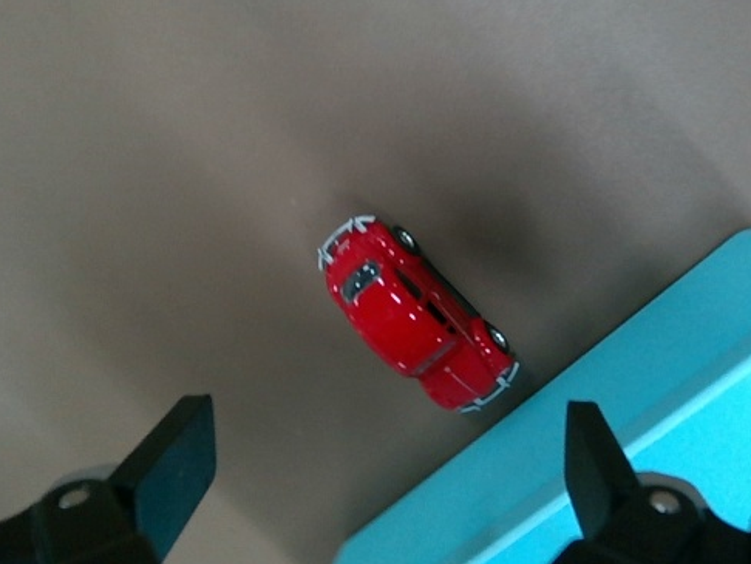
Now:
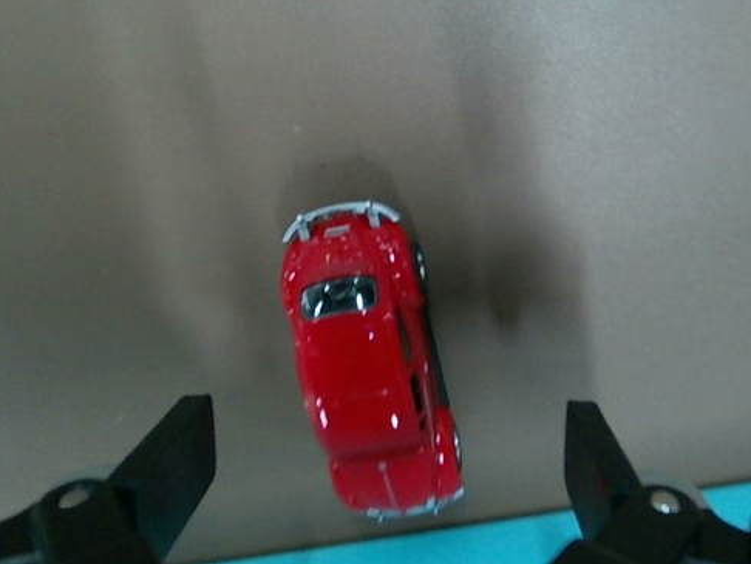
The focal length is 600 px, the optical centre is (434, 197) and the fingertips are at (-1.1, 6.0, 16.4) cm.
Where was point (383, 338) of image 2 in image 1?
[397, 293]
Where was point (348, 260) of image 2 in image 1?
[353, 257]
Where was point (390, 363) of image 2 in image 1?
[409, 305]
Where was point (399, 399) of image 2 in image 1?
[427, 323]
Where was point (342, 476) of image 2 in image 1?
[431, 390]
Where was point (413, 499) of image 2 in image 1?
[485, 384]
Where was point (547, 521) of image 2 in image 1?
[588, 356]
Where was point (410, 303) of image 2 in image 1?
[406, 264]
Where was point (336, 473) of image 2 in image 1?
[428, 390]
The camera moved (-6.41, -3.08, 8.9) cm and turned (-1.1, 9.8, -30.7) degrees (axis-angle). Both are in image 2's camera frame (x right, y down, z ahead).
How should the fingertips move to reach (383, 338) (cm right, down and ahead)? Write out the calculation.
Same point in image 1: (397, 293)
Lens distortion: small
Corrected for the turn = (397, 293) rotated by (1.1, -9.8, 30.7) degrees = (254, 224)
Disparity in x = 254 - 383 = -129 px
Pixels from centre = 254 - 434 = -180 px
Depth = (focal length × move right - pixels from centre × move ahead) / disparity = (600 × (-6.41) - (-180) × 8.9) / (-129) = (-3846 - (-1602)) / (-129) = -2244 / (-129) = 17.4 cm
Right of the camera = (x - centre x) × depth / focal length = (383 - 434) × 17.4 / 600 = -1.5 cm
Down from the camera = (y - centre y) × depth / focal length = (338 - 197) × 17.4 / 600 = 4.1 cm
Offset = (right, down, depth) - fingertips = (-1.5, 4.1, 17.4) - (-1.1, 6.0, 16.4) = (-0.4, -1.9, 1.0) cm
If I closed now, would that point be between the fingertips? maybe
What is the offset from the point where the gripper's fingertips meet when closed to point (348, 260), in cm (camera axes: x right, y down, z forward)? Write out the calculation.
Same point in image 1: (353, 257)
Lens distortion: small
Corrected for the turn = (353, 257) rotated by (1.1, -9.8, 30.7) degrees = (233, 169)
Disparity in x = 233 - 348 = -115 px
Pixels from centre = 233 - 434 = -201 px
Depth = (focal length × move right - pixels from centre × move ahead) / disparity = (600 × (-6.41) - (-201) × 8.9) / (-115) = (-3846 - (-1788.9)) / (-115) = -2057.1 / (-115) = 17.9 cm
Right of the camera = (x - centre x) × depth / focal length = (348 - 434) × 17.9 / 600 = -2.6 cm
Down from the camera = (y - centre y) × depth / focal length = (260 - 197) × 17.9 / 600 = 1.9 cm
Offset = (right, down, depth) - fingertips = (-2.6, 1.9, 17.9) - (-1.1, 6.0, 16.4) = (-1.5, -4.1, 1.5) cm
If I closed now, would that point be between the fingertips? no
